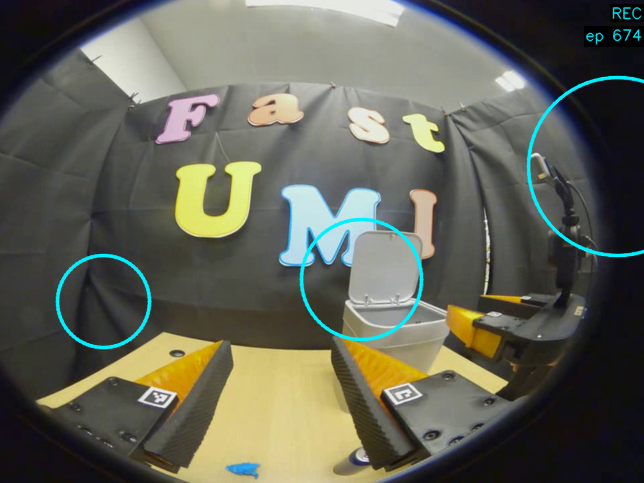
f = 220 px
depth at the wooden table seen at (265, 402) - 0.274 meters
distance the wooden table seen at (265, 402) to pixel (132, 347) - 0.543 meters
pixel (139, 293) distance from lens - 0.432 meters
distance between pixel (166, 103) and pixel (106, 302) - 0.830 meters
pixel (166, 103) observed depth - 0.459 meters
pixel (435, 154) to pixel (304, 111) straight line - 0.457 meters
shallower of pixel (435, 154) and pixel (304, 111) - pixel (304, 111)
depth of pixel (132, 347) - 0.413 meters
